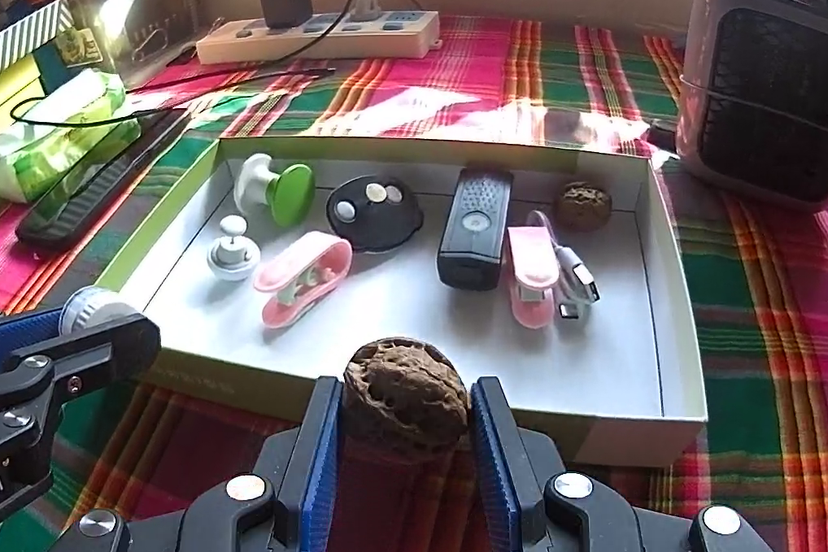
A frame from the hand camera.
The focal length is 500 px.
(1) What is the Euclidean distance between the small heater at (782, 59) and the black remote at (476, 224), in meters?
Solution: 0.189
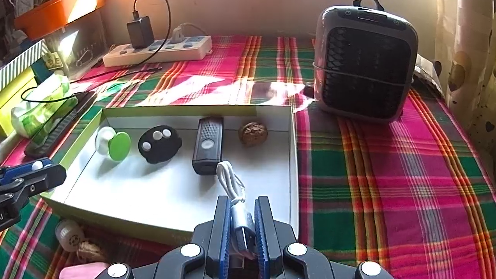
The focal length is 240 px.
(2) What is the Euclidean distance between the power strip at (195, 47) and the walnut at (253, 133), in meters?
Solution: 0.272
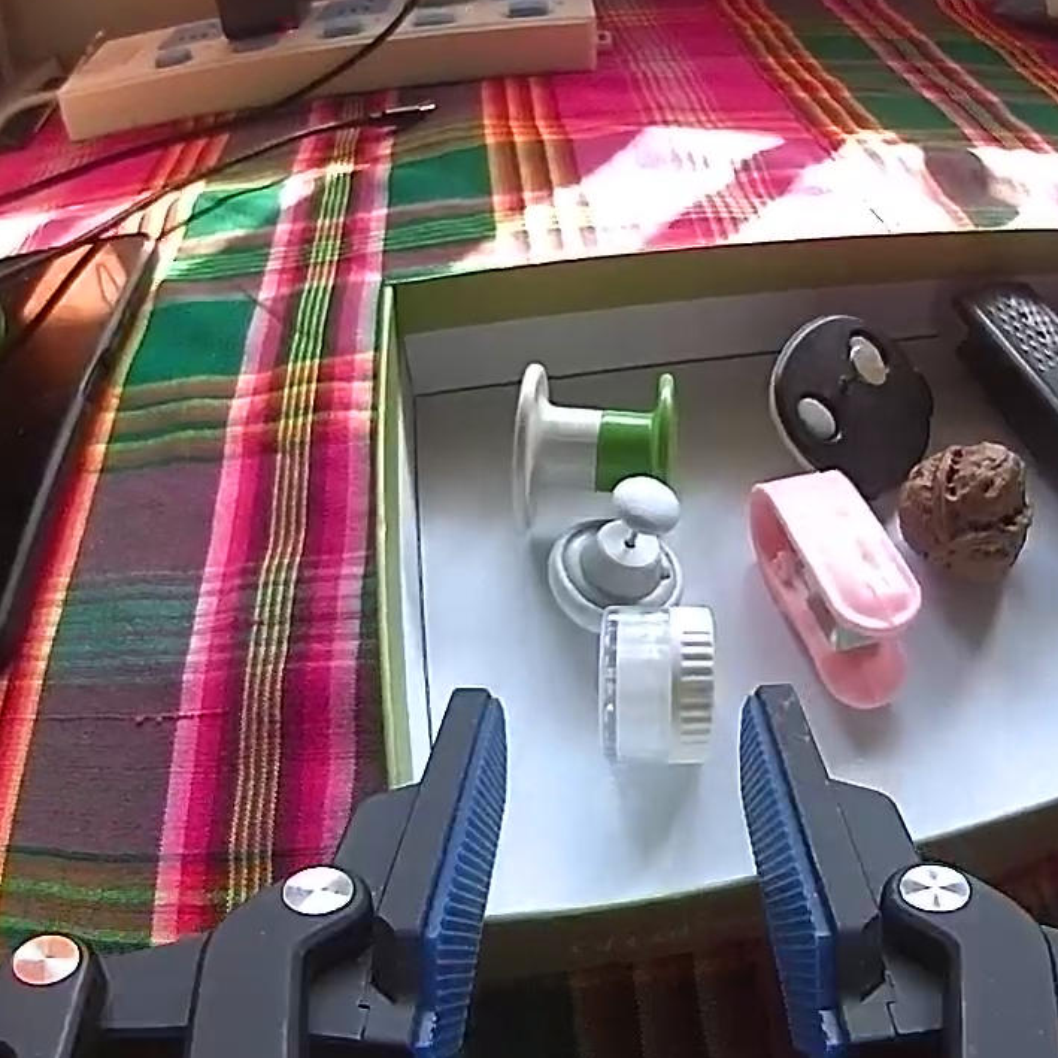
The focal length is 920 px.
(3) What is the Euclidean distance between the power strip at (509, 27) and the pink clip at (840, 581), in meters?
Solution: 0.303
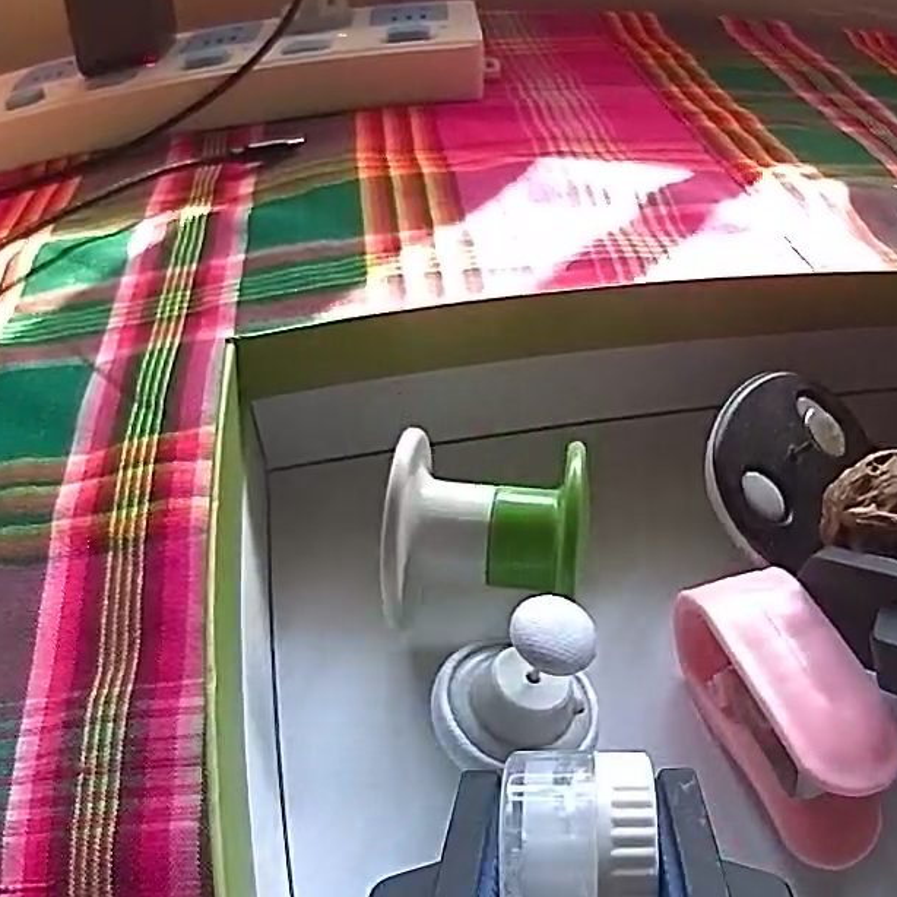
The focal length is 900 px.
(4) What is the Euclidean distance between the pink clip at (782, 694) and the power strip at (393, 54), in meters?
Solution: 0.296
